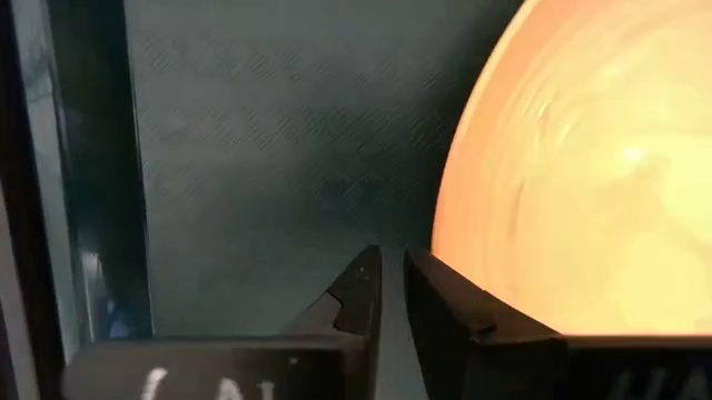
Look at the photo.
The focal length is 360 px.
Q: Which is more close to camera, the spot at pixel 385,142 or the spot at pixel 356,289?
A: the spot at pixel 356,289
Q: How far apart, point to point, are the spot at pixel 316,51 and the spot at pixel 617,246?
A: Close to 13.4 centimetres.
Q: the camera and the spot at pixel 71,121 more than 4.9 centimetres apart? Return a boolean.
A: true
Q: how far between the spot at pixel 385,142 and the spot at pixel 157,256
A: Somewhere around 9.5 centimetres.
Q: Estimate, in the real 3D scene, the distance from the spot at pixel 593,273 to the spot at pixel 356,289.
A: 11.0 centimetres or so.
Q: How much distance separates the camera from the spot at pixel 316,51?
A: The spot at pixel 316,51 sits about 12.4 centimetres away.
